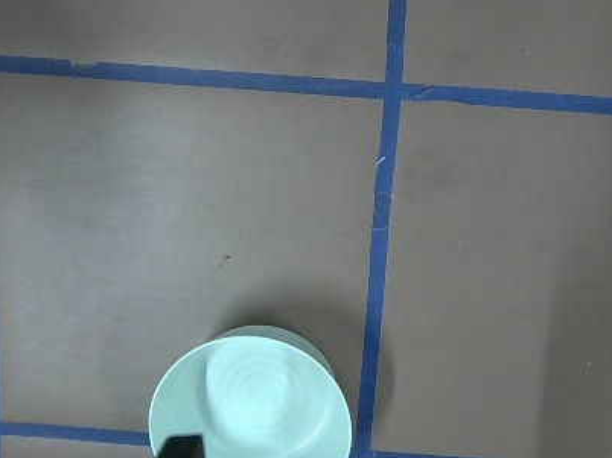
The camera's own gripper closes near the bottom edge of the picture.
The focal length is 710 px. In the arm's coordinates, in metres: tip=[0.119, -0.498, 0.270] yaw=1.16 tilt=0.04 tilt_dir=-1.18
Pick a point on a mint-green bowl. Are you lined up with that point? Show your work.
Mint-green bowl: pixel (258, 390)
Spot straight below the gripper: (396, 224)
Error right in the picture: about -0.091 m
Error up in the picture: about -0.107 m
Picture right, in the arm's axes = (cos(yaw), sin(yaw)) = (cos(1.16), sin(1.16)) = (0.399, 0.917)
Picture up, in the arm's axes = (-sin(yaw), cos(yaw)) = (-0.917, 0.399)
Move = error right * picture right + error up * picture up = -0.091 * (0.399, 0.917) + (-0.107) * (-0.917, 0.399) = (0.062, -0.126) m
Goal = tip + move = (0.119, -0.498) + (0.062, -0.126) = (0.181, -0.624) m
Length of the move = sqrt(0.062^2 + (-0.126)^2) = 0.140 m
Lined up (within 0.02 m)? 0.140 >= 0.02, so no
